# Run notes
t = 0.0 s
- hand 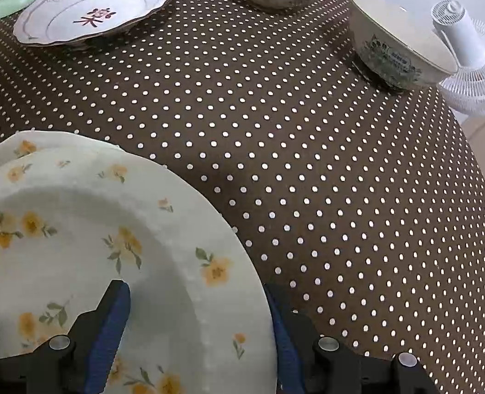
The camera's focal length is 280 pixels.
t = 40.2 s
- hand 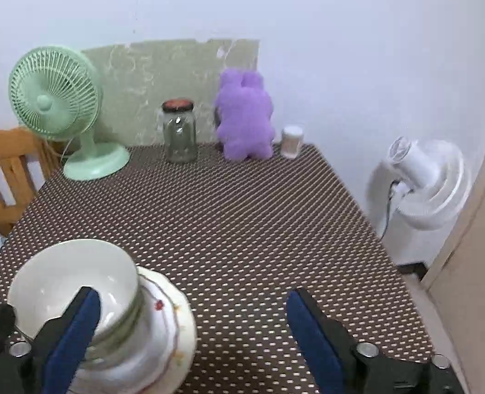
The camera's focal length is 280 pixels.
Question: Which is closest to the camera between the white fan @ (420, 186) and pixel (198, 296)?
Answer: pixel (198, 296)

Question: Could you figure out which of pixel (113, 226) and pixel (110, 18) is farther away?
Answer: pixel (110, 18)

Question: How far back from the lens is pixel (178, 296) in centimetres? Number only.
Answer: 30.7

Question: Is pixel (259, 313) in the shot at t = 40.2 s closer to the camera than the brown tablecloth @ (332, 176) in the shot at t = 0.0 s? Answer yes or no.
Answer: No.

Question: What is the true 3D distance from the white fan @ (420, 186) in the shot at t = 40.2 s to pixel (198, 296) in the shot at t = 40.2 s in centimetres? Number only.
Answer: 69.7

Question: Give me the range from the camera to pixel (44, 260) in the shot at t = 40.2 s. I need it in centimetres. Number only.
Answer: 22.5

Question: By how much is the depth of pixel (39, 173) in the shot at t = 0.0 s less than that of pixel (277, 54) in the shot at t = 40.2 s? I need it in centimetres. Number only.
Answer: 53.8

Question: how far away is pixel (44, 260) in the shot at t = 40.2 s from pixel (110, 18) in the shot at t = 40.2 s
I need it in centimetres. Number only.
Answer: 59.3

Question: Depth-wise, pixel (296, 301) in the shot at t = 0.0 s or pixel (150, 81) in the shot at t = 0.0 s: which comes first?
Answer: pixel (296, 301) in the shot at t = 0.0 s

